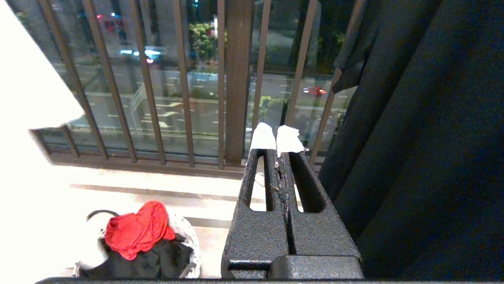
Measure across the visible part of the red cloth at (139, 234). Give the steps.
True size ≈ 14.0 cm
Edge pixels: (130, 213), (146, 251)
Size in the image = √((146 - 130)² + (251 - 213)²) = 41 px
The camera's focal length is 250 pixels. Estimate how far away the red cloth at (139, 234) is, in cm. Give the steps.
Depth = focal length × true size / size in the image = 250 × 14.0 / 41 = 85.4 cm
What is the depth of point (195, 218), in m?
1.206
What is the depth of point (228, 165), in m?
1.165
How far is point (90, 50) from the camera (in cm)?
87.4
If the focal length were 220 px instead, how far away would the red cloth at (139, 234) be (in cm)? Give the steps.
Depth = focal length × true size / size in the image = 220 × 14.0 / 41 = 75.1 cm
